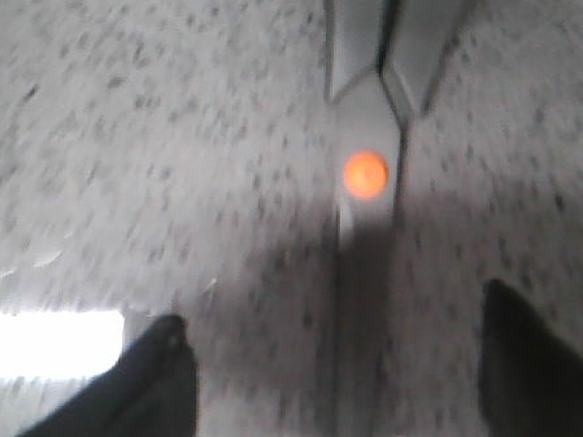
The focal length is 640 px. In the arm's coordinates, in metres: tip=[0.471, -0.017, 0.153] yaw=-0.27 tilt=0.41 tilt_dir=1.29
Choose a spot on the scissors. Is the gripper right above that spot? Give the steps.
Scissors: pixel (392, 17)
Spot straight below the gripper: (343, 325)
Offset right in the picture ≈ 0.013 m
Offset up in the picture ≈ 0.072 m
Picture right, in the arm's axes = (cos(yaw), sin(yaw)) = (cos(-0.27), sin(-0.27)) = (0.964, -0.267)
Picture up, in the arm's axes = (-sin(yaw), cos(yaw)) = (0.267, 0.964)
Move = offset right × picture right + offset up × picture up = 0.013 × (0.964, -0.267) + 0.072 × (0.267, 0.964) = (0.032, 0.066) m
New position = tip + move = (0.471, -0.017) + (0.032, 0.066) = (0.503, 0.049) m
Distance to move = √(0.032² + 0.066²) = 0.073 m
Lined up (within 0.02 m)? 0.073 ≥ 0.02, so no
